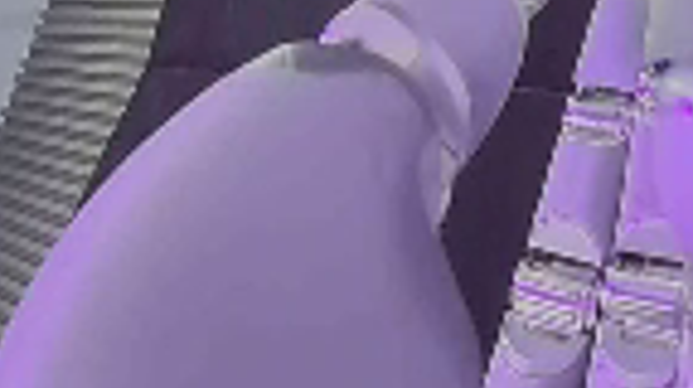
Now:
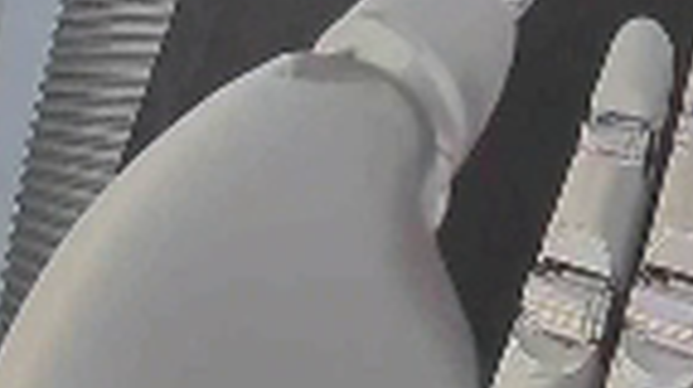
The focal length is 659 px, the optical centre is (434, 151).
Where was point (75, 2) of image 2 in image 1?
[35, 67]
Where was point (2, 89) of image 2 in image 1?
out of view
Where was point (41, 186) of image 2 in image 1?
out of view
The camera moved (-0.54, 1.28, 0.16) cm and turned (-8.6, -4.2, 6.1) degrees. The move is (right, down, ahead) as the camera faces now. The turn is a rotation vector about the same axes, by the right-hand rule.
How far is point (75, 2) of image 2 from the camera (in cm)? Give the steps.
In image 1: (35, 67)
Lens distortion: too large to triangulate
Estimated depth ≈ 129.6 cm
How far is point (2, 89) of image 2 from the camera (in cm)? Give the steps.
In image 1: out of view, so can't triangulate
Estimated depth ≈ 139.6 cm
